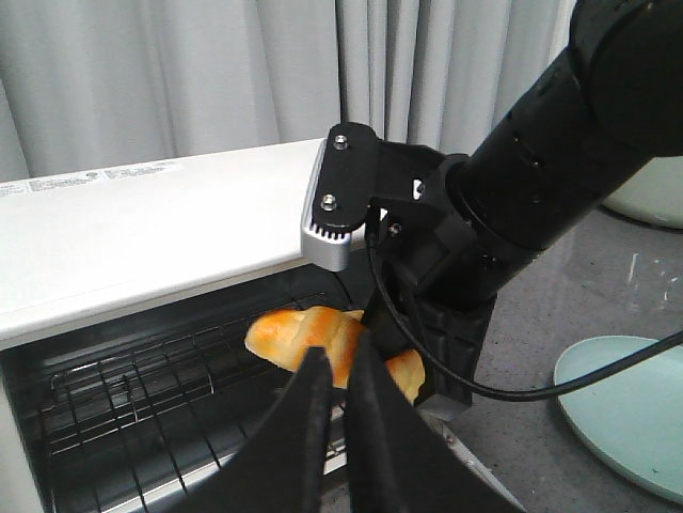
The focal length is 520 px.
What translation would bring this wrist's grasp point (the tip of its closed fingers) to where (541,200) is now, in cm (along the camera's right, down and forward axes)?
(8.0, -4.7, 9.4)

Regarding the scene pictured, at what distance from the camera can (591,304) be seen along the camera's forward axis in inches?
24.73

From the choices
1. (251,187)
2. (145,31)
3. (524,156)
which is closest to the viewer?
(524,156)

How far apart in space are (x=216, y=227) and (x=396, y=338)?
0.438ft

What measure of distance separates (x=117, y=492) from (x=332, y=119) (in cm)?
51.3

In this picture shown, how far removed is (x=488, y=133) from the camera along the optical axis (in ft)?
2.88

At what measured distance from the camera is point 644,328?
58.8cm

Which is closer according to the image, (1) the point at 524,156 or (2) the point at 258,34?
(1) the point at 524,156

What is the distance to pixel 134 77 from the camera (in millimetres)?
557

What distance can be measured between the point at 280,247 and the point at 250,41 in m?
0.35

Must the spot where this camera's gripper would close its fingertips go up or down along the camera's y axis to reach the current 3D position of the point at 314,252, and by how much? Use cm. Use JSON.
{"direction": "up", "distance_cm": 2.5}

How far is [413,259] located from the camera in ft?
0.81

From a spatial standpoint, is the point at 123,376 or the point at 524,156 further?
the point at 123,376

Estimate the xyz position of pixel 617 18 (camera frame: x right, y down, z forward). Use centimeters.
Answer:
(8.4, -6.6, 16.2)

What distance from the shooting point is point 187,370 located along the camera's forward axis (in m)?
0.46

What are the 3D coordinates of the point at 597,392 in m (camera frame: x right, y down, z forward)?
(0.236, 0.145, 0.491)

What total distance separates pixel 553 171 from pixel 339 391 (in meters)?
0.14

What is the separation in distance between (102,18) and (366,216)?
41.6 centimetres

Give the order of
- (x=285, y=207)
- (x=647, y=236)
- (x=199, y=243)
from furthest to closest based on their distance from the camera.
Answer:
1. (x=647, y=236)
2. (x=285, y=207)
3. (x=199, y=243)

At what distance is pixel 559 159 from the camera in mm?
198

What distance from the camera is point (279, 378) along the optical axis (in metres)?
0.47

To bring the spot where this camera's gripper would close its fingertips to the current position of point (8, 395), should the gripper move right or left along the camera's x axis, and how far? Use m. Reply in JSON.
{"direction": "left", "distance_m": 0.160}

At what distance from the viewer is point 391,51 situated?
0.75 metres

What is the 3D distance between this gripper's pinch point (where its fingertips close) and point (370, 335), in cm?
20.1

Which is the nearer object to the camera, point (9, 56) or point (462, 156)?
point (462, 156)

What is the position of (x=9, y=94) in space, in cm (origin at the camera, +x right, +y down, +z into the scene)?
(-31.9, -13.5, 50.9)

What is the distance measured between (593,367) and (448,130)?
1.550 feet
